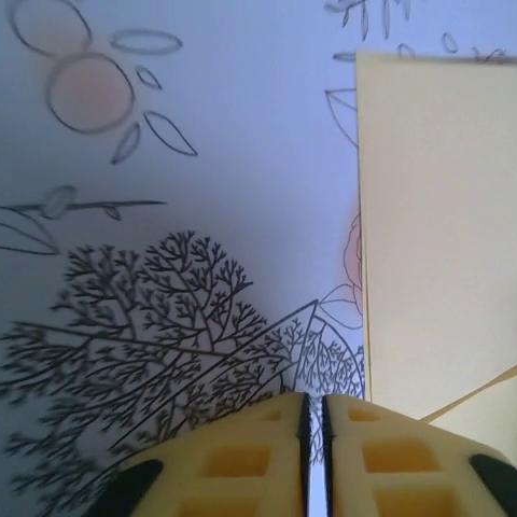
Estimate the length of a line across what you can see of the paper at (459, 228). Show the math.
Actual span ≈ 10.2 cm
Edge pixels: (446, 404), (472, 63)
Apparent span = √((472 - 446)² + (404 - 63)²) = 342 px
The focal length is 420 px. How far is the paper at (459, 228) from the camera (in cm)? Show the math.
Depth = focal length · actual span / apparent span = 420 · 10.2 / 342 = 12.5 cm
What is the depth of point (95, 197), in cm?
6.8
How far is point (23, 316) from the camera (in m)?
0.065
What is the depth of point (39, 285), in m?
0.065
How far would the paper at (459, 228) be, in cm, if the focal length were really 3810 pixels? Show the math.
Depth = focal length · actual span / apparent span = 3810 · 10.2 / 342 = 113.6 cm
